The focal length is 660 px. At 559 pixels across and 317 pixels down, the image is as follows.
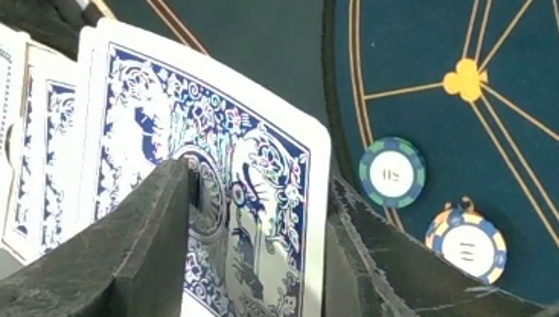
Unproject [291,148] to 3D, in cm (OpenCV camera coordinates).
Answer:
(0.2, -0.2, 13.0)

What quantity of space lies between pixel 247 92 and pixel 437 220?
0.899 feet

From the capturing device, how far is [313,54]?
431 millimetres

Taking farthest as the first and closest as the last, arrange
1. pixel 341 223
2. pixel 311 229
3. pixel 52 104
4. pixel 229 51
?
pixel 229 51 > pixel 52 104 > pixel 311 229 > pixel 341 223

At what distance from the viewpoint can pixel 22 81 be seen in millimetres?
186

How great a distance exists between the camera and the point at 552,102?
0.358 meters

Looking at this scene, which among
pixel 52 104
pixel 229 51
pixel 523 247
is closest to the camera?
pixel 52 104

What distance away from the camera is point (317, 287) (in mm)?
128

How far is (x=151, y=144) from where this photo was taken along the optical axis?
0.515 ft

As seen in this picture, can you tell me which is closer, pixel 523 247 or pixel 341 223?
pixel 341 223

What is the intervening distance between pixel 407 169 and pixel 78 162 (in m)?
0.252

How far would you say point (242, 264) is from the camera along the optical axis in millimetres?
142

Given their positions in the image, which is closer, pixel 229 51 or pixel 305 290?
pixel 305 290

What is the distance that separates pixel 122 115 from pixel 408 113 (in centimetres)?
26.4

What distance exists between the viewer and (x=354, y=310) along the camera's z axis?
0.087 m

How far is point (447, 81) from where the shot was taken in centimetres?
38.6

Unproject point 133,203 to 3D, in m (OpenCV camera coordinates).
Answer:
(-0.025, 0.007, 0.112)

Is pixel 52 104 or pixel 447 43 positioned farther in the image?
pixel 447 43

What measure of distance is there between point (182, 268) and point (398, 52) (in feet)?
0.984

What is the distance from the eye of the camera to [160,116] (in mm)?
154

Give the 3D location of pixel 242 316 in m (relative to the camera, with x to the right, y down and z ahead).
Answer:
(-0.008, 0.033, 0.145)

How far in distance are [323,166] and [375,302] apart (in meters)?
0.051

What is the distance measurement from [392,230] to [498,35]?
0.973ft
